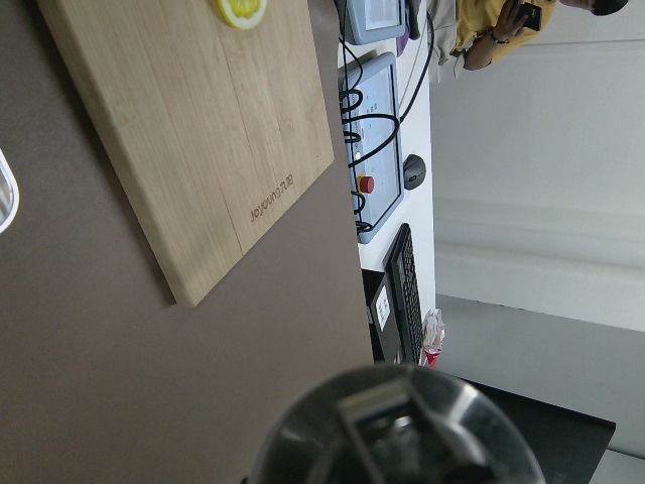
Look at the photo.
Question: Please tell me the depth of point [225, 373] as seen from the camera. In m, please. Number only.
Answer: 0.406

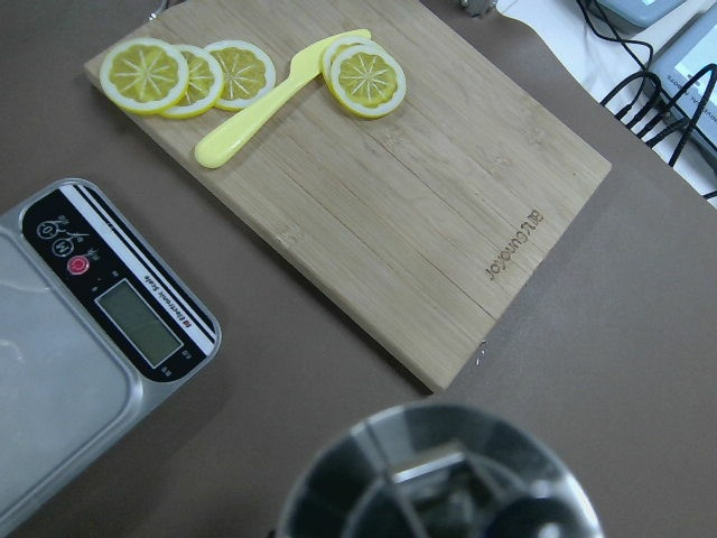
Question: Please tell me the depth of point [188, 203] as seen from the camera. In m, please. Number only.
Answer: 0.355

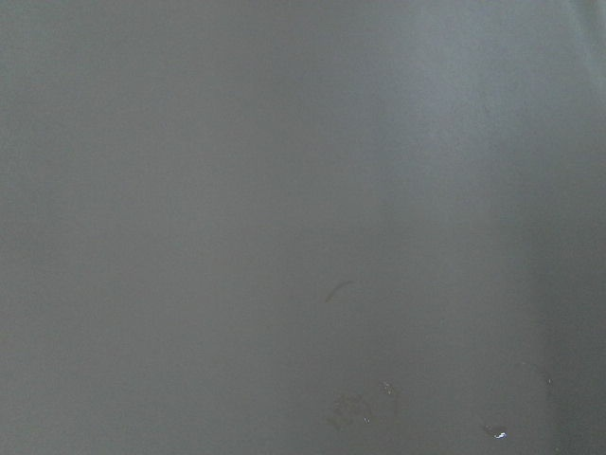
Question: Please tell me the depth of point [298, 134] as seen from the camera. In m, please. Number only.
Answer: 0.410

